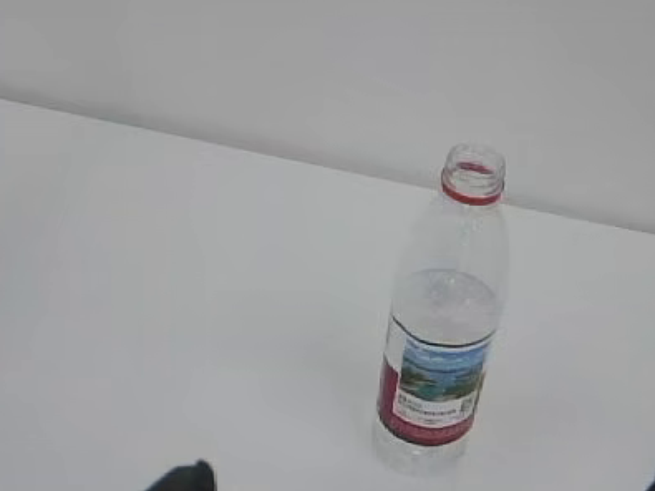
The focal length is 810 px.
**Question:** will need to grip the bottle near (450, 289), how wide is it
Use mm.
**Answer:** 60mm

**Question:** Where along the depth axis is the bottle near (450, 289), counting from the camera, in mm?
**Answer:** 415mm

